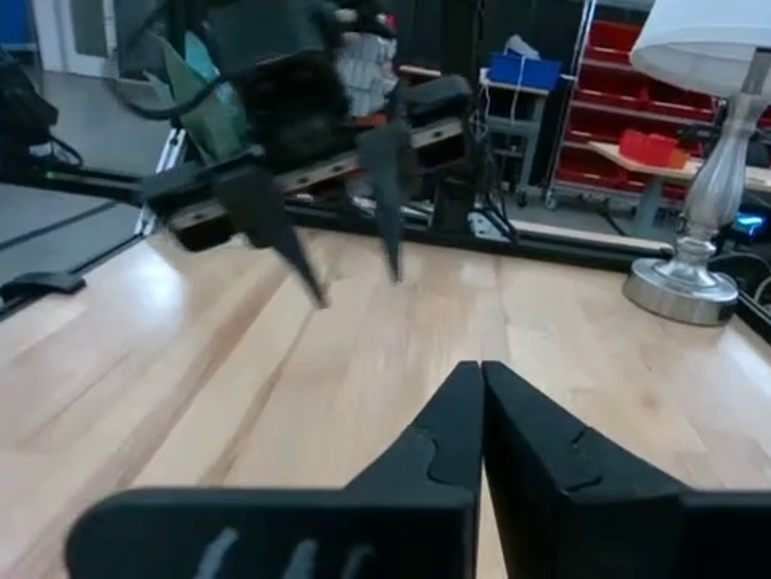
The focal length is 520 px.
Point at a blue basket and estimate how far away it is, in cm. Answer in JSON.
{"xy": [534, 73], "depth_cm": 379.2}
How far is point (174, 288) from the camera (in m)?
0.503
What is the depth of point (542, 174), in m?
4.216
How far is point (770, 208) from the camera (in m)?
3.173
